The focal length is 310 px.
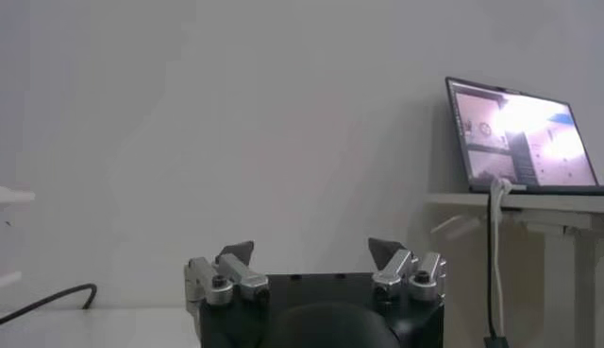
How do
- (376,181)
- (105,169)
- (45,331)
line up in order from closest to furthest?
(45,331) → (105,169) → (376,181)

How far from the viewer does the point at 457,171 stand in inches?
29.40

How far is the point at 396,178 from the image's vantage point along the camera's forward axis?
0.701 m

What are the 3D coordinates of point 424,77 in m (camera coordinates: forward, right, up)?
(0.728, 0.282, 0.241)

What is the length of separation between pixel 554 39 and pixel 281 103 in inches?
32.15

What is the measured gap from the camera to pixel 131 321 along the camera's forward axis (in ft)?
1.583

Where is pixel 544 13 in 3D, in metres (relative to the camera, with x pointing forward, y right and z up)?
(0.855, 0.665, 0.460)

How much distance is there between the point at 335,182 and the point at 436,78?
359 millimetres

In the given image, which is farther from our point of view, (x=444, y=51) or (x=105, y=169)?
(x=444, y=51)

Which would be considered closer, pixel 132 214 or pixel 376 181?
pixel 132 214

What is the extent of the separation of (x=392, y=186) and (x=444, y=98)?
25.5 centimetres

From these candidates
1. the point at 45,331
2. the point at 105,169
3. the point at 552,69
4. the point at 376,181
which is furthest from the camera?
the point at 552,69

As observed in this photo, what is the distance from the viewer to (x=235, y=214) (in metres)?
0.601

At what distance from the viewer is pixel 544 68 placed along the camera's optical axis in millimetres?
848

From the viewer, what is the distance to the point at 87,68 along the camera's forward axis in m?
0.540

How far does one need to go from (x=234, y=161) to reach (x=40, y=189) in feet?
1.071

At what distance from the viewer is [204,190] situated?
587mm

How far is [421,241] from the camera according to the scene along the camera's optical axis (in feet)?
2.337

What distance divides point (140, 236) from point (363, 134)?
1.596ft

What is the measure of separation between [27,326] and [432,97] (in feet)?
2.806

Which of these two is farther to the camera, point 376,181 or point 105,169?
point 376,181

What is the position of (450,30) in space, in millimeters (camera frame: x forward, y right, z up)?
(755, 358, 364)

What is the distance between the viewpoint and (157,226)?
22.18 inches
